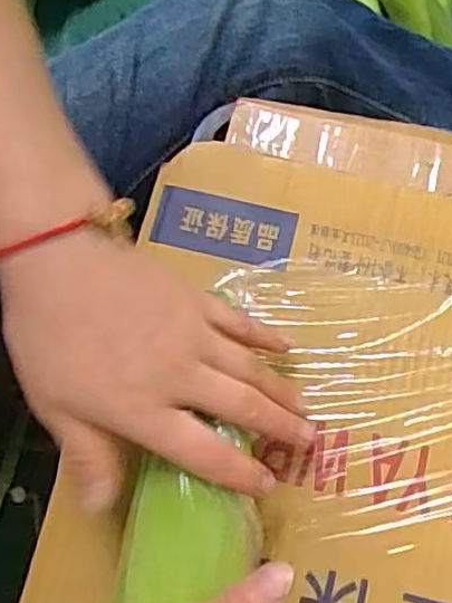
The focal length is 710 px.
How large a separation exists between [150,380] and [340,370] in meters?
0.12

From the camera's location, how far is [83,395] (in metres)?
0.32

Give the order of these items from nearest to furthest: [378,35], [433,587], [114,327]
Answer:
[114,327]
[433,587]
[378,35]

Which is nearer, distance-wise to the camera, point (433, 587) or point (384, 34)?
point (433, 587)

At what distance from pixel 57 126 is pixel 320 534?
24.7 centimetres

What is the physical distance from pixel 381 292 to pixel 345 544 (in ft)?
0.46

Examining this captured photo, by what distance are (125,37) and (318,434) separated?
0.28 m

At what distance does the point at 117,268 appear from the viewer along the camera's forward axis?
1.067 feet

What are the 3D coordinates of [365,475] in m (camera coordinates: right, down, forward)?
(0.077, 0.094, 0.390)

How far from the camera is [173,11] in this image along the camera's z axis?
46.9 centimetres

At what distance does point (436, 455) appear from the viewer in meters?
0.39

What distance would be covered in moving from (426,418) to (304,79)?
0.23m

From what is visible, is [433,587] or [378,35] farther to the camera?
[378,35]

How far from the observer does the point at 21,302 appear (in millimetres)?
318

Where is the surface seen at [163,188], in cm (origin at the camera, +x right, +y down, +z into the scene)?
(-3.6, -6.9, 43.4)

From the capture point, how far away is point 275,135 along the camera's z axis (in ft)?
1.45

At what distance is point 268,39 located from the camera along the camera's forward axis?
45.3 cm

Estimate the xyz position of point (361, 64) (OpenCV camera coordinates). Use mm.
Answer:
(95, -167, 484)

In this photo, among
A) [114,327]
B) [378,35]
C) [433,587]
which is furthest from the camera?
[378,35]

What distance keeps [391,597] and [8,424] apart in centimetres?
40.8

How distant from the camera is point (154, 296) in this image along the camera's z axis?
0.33m

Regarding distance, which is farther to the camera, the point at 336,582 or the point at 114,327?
the point at 336,582

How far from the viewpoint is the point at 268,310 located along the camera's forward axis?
1.354 feet
